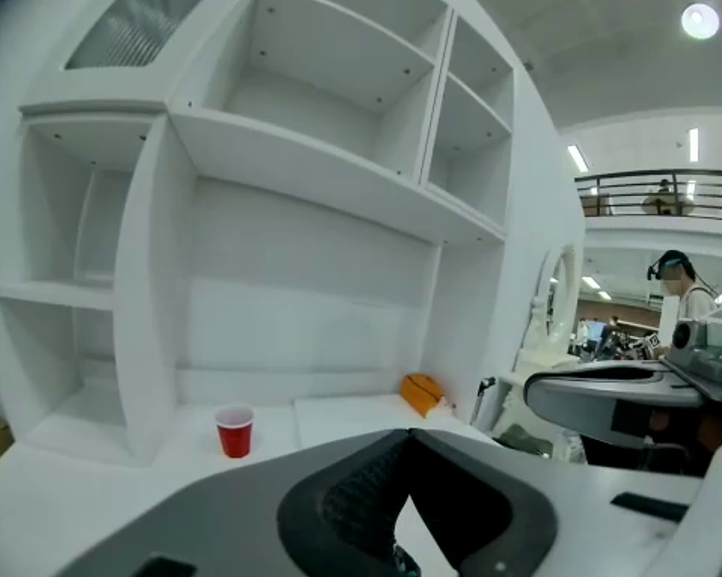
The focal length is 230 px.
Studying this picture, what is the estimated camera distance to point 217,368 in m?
0.504

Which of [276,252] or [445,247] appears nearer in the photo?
[276,252]

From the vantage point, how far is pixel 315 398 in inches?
22.73

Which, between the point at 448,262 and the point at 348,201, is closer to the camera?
the point at 348,201

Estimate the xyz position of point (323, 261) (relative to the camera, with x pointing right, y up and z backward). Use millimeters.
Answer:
(-98, 70, -598)

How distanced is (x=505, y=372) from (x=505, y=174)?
0.940m

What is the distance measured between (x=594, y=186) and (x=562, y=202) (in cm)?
295.9

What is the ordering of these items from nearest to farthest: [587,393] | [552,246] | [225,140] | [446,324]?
[587,393] → [225,140] → [446,324] → [552,246]

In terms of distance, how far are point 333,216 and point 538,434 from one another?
4.050 feet

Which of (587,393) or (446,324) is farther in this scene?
(446,324)

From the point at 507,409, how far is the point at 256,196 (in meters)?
1.337

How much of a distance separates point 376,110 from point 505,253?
1.771 ft

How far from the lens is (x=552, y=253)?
1069 mm

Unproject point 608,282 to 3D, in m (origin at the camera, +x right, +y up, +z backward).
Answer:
(4.443, 0.288, -2.703)

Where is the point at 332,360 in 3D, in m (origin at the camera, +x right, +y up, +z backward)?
(-0.084, -0.200, -0.619)

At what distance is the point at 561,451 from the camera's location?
586mm

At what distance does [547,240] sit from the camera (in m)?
1.046

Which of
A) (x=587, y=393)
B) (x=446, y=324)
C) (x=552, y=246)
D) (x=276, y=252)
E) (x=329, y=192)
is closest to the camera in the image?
(x=587, y=393)

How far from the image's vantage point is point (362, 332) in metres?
0.652

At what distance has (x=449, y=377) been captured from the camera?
60.8 centimetres

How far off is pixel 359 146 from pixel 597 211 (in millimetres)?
4158

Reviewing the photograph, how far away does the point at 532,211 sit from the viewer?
936 mm

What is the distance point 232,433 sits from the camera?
32.7 cm
